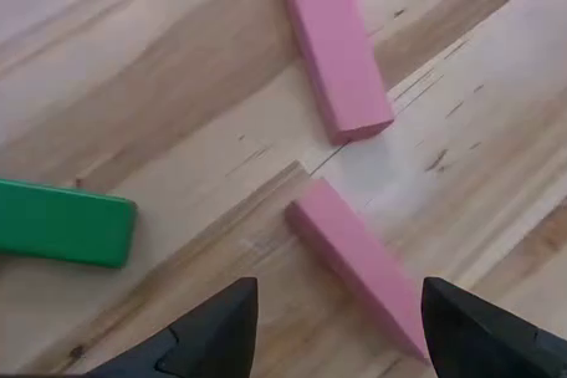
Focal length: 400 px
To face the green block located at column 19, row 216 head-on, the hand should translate 105 mm left and 14 mm up.
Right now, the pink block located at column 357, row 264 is 46 mm from the gripper tips.
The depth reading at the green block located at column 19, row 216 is 131 mm.
